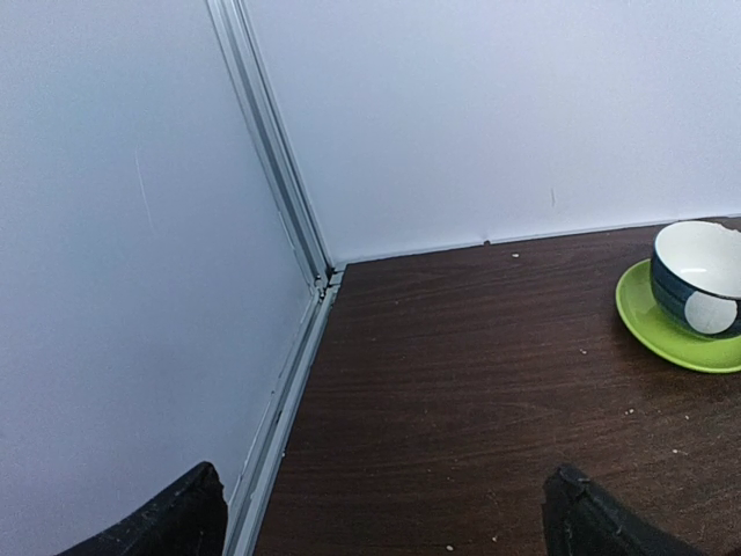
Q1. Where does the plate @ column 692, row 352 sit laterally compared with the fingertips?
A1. Something like 23.6 cm right.

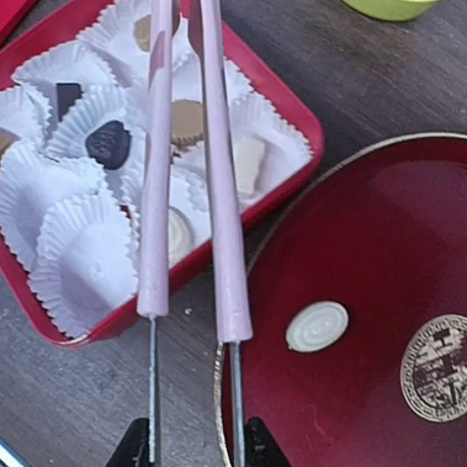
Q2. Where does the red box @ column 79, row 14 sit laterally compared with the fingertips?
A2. Something like 7.9 cm left.

